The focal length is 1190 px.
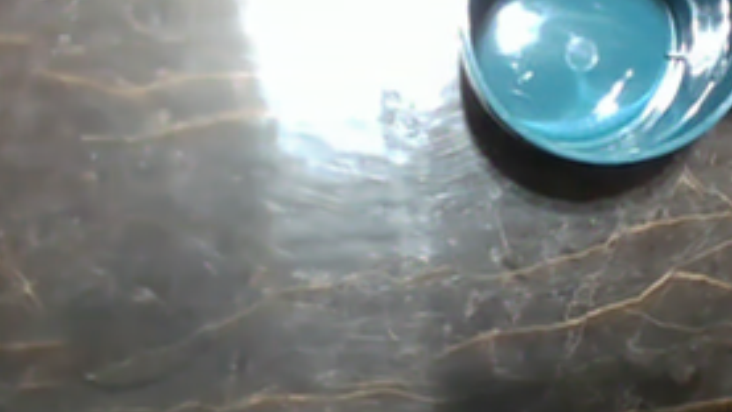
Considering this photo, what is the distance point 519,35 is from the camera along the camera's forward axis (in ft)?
1.361

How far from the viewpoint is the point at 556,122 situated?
41.5 centimetres

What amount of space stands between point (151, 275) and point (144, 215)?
21 mm

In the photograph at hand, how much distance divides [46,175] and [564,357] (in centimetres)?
19.2

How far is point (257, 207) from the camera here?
42.6 centimetres

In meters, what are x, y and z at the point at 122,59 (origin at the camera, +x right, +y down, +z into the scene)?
(-0.084, -0.051, 0.426)

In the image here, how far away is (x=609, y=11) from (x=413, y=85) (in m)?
0.074

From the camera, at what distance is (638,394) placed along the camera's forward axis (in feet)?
1.383

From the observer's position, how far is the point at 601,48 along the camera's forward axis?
414 millimetres

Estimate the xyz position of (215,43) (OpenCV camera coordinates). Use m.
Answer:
(-0.052, -0.057, 0.424)

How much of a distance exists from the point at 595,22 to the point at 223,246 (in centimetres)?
15.3

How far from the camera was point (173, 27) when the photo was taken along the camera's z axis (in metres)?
0.425

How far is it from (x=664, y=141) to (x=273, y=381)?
0.171 meters

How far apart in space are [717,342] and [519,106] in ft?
0.363

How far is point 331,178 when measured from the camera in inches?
16.69

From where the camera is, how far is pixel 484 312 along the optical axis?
0.423 meters

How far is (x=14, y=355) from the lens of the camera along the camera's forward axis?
43.1 cm

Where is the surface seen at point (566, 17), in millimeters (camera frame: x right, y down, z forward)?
(70, -66, 414)
